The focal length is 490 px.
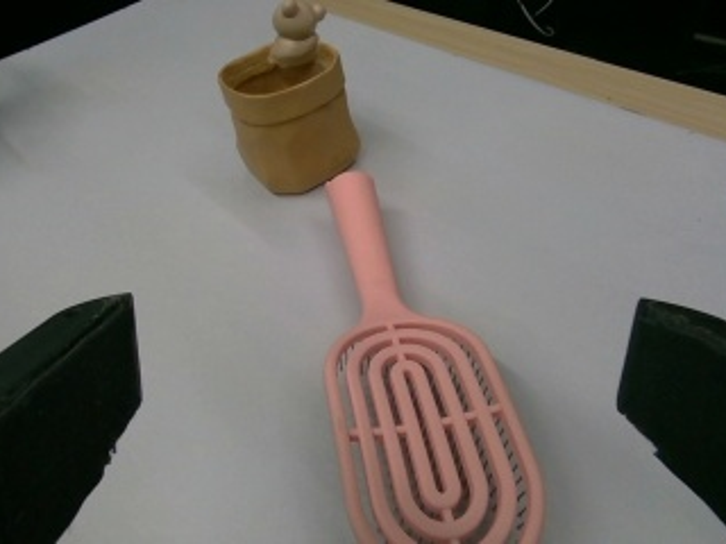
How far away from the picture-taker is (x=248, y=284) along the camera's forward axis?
0.290 metres

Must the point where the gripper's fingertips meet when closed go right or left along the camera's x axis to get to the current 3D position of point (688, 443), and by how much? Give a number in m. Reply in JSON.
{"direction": "right", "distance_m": 0.048}

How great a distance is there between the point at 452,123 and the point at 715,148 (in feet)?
0.563

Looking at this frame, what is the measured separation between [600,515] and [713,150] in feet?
0.854

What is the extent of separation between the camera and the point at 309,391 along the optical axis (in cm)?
24.3

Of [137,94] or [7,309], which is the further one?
[137,94]

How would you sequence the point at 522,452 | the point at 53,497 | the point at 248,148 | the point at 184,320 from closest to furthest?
the point at 53,497, the point at 522,452, the point at 184,320, the point at 248,148

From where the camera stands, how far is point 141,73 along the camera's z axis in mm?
473

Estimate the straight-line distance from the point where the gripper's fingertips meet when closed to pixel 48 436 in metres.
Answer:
0.068

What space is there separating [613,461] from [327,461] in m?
0.121

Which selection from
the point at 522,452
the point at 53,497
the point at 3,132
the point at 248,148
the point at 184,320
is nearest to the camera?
the point at 53,497

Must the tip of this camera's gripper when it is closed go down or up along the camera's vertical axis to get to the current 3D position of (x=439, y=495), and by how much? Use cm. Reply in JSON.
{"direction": "down", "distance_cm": 7.4}

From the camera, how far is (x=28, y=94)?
0.468 meters

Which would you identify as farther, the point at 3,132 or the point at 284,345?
the point at 3,132

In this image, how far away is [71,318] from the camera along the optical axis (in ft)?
0.243

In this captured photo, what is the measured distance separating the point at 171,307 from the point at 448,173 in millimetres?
201

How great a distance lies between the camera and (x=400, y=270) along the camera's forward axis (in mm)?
289

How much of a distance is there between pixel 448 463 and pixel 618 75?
39.4 cm

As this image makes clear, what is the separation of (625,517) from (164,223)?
0.991ft

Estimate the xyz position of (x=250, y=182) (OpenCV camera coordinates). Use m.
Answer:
(-0.081, -0.064, 0.350)

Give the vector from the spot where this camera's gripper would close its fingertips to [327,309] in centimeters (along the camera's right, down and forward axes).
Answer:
(-2.1, 1.4, 16.2)

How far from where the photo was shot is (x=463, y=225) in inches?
12.17

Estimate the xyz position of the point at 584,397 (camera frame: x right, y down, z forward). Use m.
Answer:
(0.101, 0.058, 0.233)

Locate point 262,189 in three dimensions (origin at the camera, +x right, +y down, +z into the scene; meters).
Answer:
(-0.072, -0.058, 0.344)

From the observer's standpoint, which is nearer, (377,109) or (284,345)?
(284,345)

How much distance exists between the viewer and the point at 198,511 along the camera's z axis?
0.211m

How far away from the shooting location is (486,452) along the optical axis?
19.2 centimetres
